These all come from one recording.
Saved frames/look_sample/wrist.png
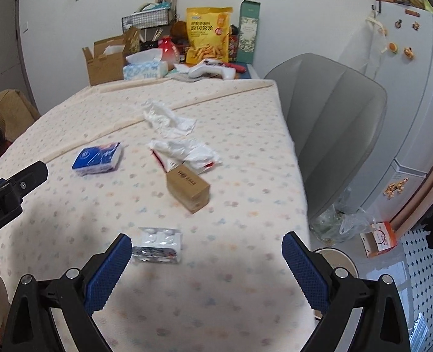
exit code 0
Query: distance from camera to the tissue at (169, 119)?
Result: 12.3 inches
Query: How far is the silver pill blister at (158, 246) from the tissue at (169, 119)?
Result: 8.8 inches
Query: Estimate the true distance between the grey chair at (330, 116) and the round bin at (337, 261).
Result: 19.2 inches
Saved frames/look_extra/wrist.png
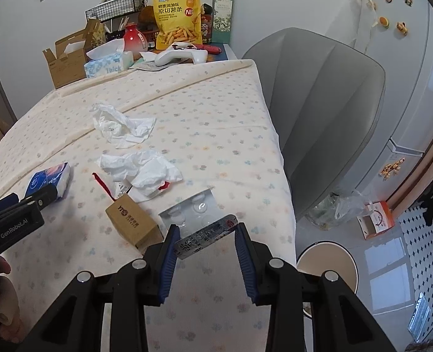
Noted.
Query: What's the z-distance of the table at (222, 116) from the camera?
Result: 11.7 inches
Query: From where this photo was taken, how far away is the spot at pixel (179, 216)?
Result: 5.4 inches
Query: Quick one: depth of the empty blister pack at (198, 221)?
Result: 5.4 inches
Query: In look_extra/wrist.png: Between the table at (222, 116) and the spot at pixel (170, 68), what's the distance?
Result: 10.7 inches
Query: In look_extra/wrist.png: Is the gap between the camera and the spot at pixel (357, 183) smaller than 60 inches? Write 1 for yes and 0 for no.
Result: 1
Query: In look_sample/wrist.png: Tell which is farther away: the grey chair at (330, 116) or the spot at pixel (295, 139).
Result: The spot at pixel (295, 139)
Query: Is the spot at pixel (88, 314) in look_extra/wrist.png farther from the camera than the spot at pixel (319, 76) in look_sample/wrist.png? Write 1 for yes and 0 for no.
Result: 0
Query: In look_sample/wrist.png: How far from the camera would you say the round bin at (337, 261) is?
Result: 20.2 inches
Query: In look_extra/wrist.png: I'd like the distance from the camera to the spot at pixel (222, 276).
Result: 5.7 inches
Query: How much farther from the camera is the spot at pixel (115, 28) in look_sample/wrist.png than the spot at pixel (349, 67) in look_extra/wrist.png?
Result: 16.3 inches
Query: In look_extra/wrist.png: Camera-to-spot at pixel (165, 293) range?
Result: 2.6 inches
